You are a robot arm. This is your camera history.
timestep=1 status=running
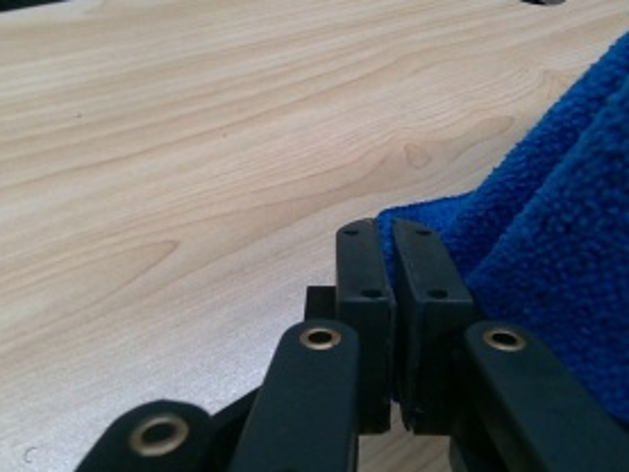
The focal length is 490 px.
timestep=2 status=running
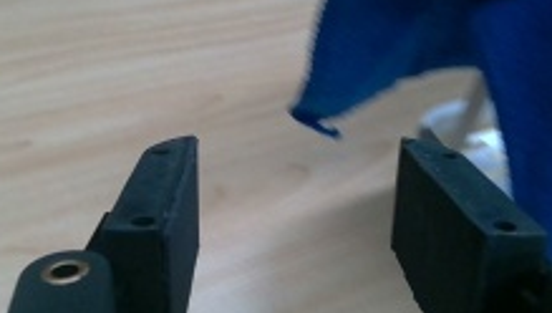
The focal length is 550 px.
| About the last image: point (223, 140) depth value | 10.6 inches |
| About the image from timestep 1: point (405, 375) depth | 3.3 inches |
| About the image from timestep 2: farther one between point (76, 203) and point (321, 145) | point (321, 145) |
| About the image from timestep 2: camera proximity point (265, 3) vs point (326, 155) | point (326, 155) |
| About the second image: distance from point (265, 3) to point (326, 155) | 5.7 inches |
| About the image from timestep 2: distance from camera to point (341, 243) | 9.2 inches |
